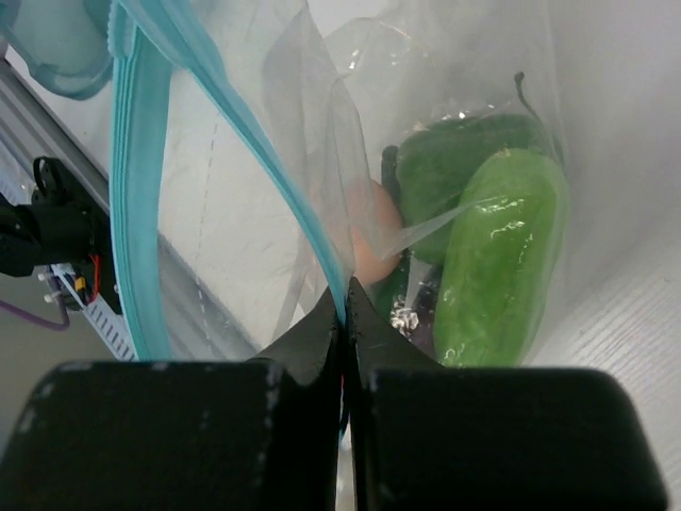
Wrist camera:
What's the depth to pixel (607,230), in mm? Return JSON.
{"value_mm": 242}
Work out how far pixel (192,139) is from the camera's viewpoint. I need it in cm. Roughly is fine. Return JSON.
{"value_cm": 41}
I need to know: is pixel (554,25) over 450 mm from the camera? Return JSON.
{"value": false}
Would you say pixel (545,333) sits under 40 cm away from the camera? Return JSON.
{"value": true}
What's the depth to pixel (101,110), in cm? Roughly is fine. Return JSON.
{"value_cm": 43}
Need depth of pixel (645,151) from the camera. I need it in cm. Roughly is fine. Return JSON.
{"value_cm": 23}
